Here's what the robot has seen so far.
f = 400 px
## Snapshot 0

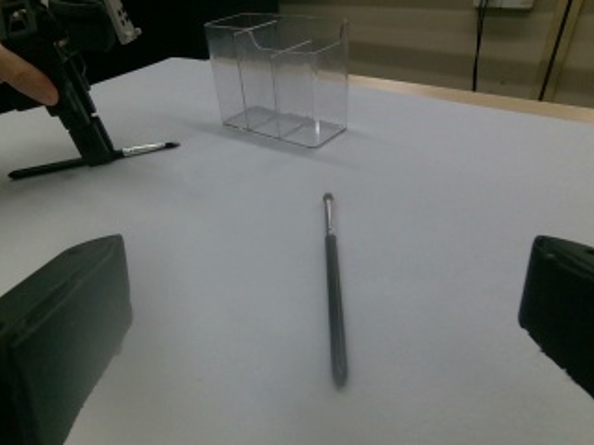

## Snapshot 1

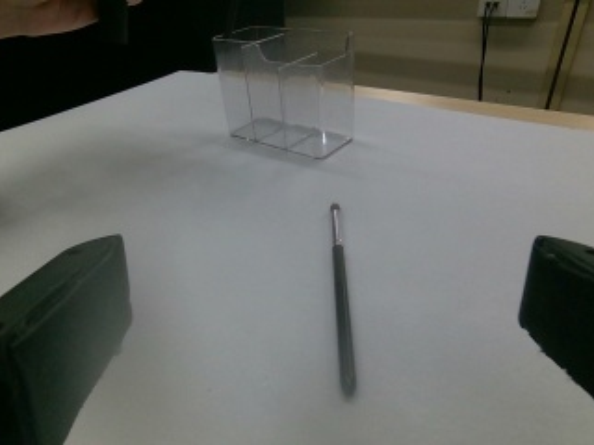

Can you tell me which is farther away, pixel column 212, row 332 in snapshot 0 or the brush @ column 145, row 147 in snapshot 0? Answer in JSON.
{"value": "brush @ column 145, row 147 in snapshot 0"}
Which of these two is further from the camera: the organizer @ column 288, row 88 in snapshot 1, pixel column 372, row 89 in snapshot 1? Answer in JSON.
{"value": "pixel column 372, row 89 in snapshot 1"}
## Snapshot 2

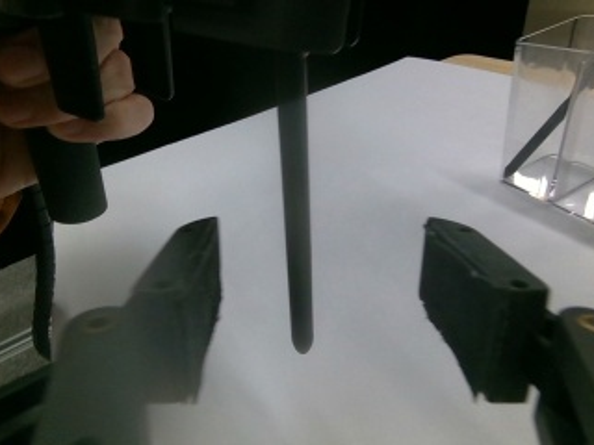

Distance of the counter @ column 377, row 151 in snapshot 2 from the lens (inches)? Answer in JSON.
{"value_in": 14.7}
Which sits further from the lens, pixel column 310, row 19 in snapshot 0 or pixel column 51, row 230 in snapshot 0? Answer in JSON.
{"value": "pixel column 310, row 19 in snapshot 0"}
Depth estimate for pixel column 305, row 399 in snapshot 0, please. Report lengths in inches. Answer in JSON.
{"value_in": 6.9}
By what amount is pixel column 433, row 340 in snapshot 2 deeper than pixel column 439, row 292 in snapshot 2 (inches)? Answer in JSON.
{"value_in": 4.5}
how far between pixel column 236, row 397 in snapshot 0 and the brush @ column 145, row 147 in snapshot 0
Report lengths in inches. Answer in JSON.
{"value_in": 11.2}
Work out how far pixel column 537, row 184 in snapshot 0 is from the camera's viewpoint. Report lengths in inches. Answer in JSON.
{"value_in": 11.8}
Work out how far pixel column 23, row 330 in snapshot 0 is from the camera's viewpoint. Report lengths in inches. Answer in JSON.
{"value_in": 2.1}
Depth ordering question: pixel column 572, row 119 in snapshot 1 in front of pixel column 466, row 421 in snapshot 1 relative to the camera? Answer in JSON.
{"value": false}
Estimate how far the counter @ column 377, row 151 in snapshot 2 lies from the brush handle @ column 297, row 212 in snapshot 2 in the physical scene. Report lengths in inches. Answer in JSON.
{"value_in": 11.1}
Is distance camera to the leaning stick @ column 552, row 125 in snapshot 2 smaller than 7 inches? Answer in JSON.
{"value": false}
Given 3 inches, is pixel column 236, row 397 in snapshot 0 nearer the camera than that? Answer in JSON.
{"value": false}
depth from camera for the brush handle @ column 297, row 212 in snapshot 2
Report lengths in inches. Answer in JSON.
{"value_in": 4.3}
